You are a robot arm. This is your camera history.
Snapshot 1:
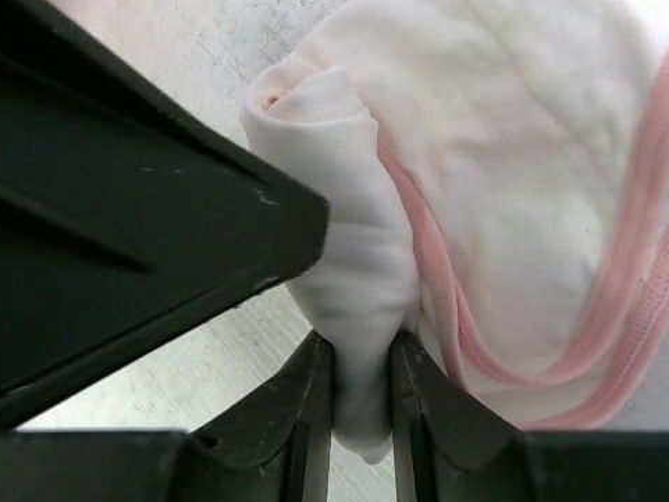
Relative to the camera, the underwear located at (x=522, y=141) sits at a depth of one hundred fifteen millimetres.
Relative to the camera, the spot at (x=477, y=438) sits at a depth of seventy-three millimetres.
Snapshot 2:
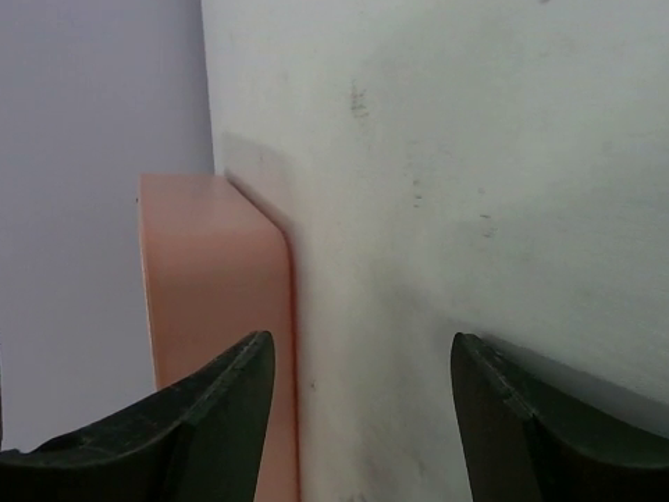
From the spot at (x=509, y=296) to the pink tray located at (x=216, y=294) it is two hundred three millimetres.
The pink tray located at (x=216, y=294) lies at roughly two hundred ninety-one millimetres from the camera.
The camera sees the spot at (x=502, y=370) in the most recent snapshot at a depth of one hundred five millimetres.
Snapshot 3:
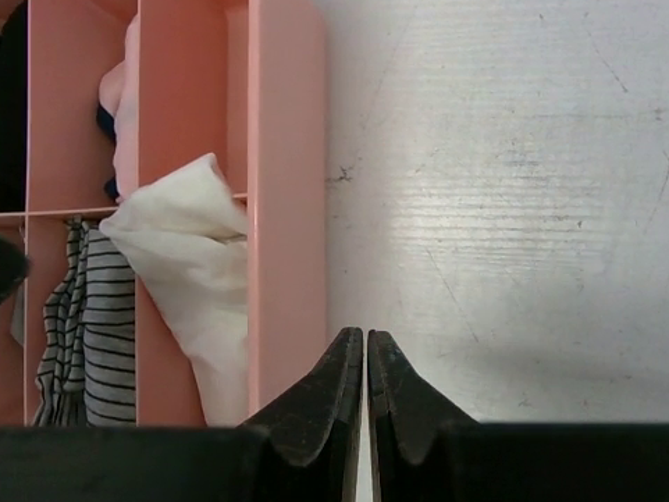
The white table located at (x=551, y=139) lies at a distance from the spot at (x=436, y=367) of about one hundred twelve millimetres.
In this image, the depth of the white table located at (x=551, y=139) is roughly two hundred thirty millimetres.
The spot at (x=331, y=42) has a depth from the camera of two hundred seventy millimetres.
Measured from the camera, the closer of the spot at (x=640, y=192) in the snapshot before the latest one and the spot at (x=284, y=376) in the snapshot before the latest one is the spot at (x=640, y=192) in the snapshot before the latest one.
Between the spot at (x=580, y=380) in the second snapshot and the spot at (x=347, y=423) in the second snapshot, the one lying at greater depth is the spot at (x=347, y=423) in the second snapshot.
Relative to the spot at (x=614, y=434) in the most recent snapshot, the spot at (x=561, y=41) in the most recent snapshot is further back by one hundred ninety-eight millimetres.
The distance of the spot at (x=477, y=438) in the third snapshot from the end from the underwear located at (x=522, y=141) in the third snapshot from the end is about sixty-eight millimetres.
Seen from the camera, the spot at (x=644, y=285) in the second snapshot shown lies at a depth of eighty-one millimetres.
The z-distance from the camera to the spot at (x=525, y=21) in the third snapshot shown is two hundred thirty-six millimetres.
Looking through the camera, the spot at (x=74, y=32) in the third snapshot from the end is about seventy millimetres away.
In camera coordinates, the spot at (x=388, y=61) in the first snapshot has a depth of one hundred twenty-six millimetres.
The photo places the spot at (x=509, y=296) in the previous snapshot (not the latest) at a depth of one hundred fifteen millimetres.
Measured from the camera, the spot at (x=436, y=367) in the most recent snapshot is two hundred forty-four millimetres away.
